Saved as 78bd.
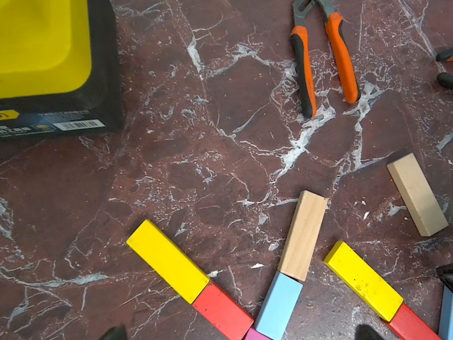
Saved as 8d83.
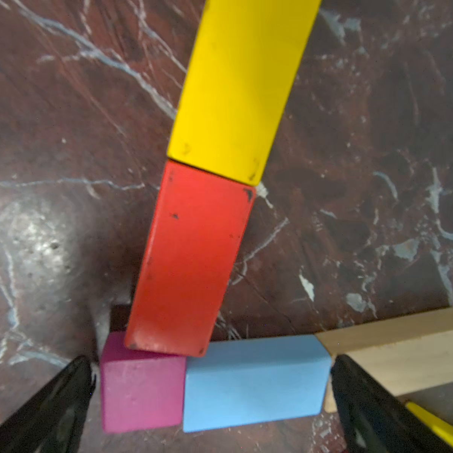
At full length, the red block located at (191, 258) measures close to 6.0 centimeters.
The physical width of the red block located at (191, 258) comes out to 2.9 centimeters.
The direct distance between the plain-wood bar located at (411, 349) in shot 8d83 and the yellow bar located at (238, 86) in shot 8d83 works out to 12.7 centimeters.
